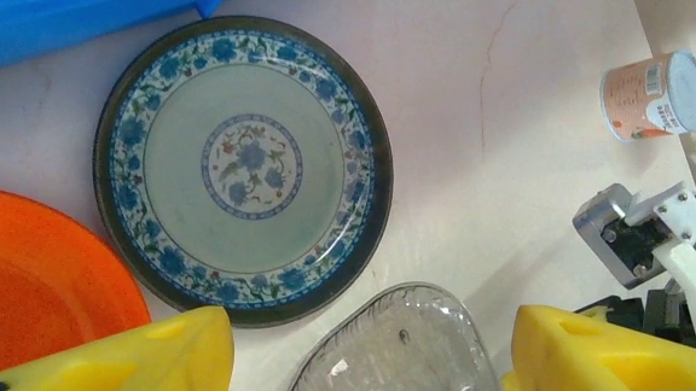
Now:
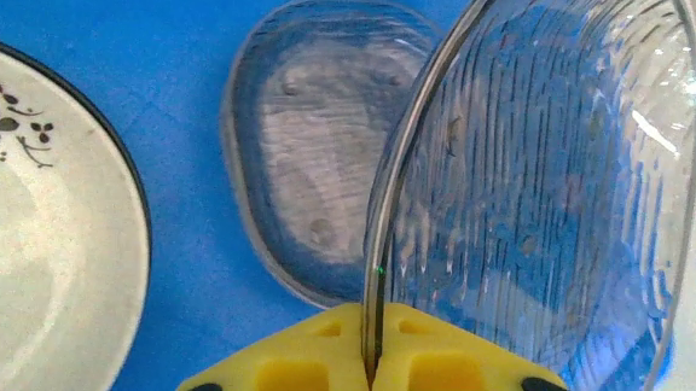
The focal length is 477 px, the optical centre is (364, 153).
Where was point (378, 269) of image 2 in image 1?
moved
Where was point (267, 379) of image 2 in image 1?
on the gripper
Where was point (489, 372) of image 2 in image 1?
on the gripper
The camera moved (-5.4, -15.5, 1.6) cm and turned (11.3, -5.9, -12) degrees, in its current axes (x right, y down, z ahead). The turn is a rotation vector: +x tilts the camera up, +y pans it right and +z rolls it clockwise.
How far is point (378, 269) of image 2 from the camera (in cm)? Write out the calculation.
Match in image 1: it moved, so can't triangulate
Depth ≈ 7.7 cm
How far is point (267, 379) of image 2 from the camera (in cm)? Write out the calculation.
Match in image 1: it moves with the camera, so can't triangulate
Depth ≈ 6.8 cm
